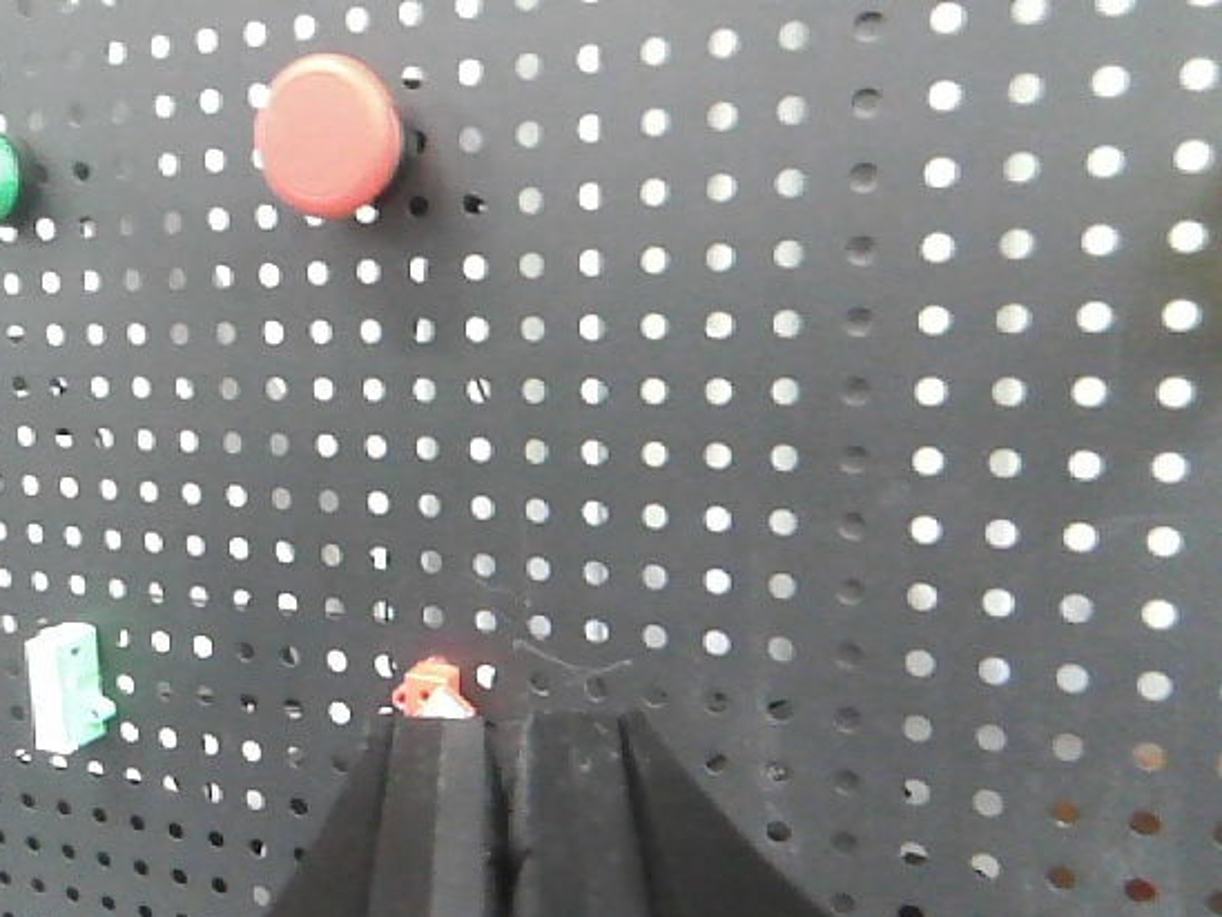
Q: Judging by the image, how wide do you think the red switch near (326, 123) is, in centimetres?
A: 4.0 centimeters
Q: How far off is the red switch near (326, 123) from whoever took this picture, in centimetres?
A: 27.1 centimeters
